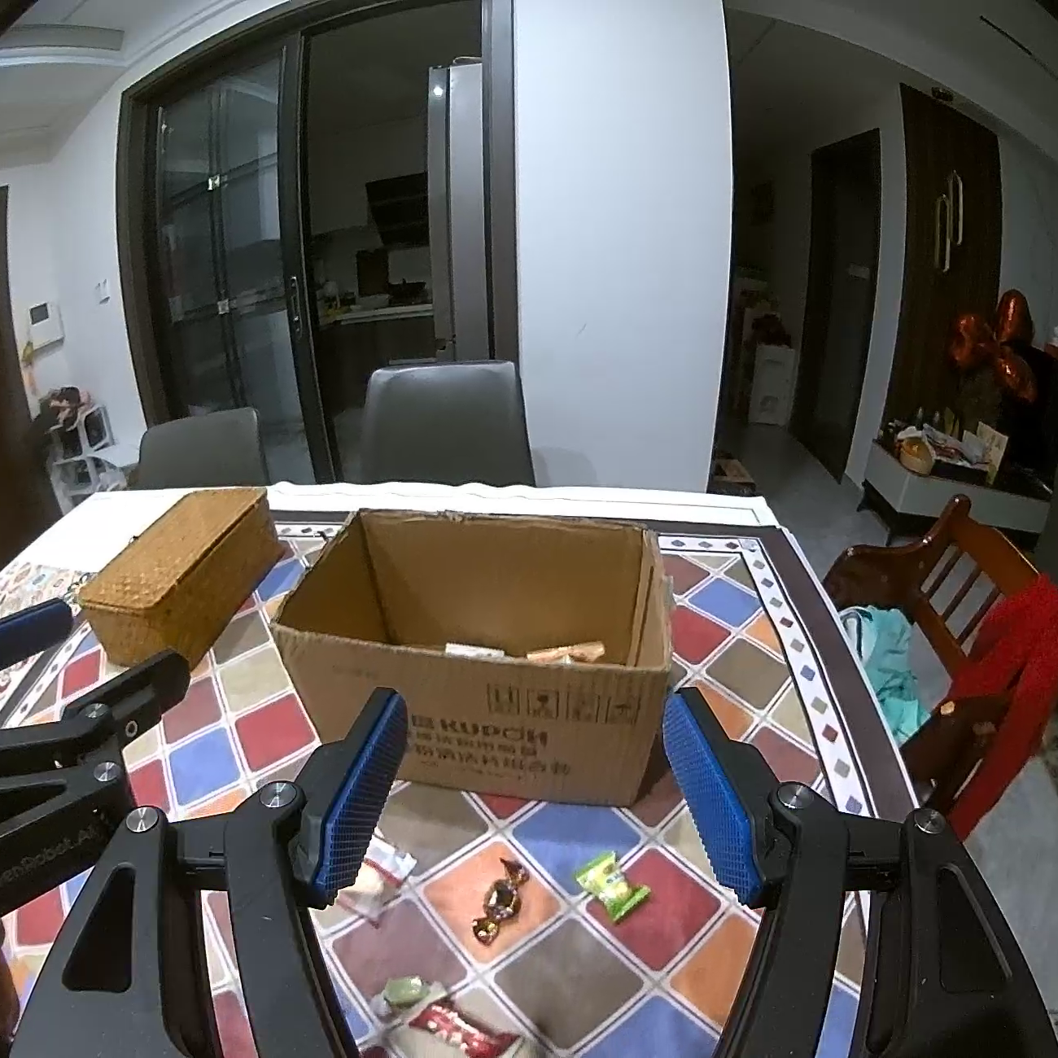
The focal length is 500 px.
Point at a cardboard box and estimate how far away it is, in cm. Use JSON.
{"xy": [496, 701], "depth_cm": 26.5}
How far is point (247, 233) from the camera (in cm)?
126.9
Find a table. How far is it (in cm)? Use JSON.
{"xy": [732, 587], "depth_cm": 54.4}
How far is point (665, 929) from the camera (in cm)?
24.7
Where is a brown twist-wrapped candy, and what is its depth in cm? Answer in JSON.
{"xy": [500, 900], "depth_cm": 25.4}
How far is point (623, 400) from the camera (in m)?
1.42
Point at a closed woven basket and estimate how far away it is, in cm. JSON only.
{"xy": [183, 570], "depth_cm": 42.4}
